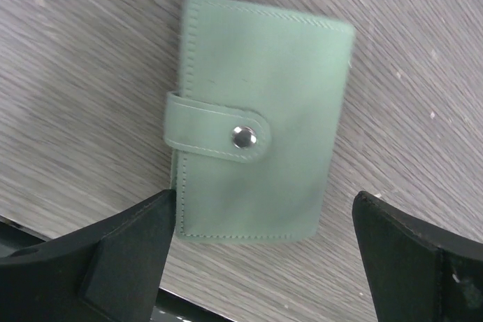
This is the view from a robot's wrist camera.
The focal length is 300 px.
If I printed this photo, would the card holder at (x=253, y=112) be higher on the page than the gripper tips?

Yes.

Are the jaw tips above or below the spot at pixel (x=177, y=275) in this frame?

In the frame, the jaw tips are above the spot at pixel (x=177, y=275).

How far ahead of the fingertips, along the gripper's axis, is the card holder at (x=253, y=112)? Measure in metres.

About 0.014 metres, forward only.

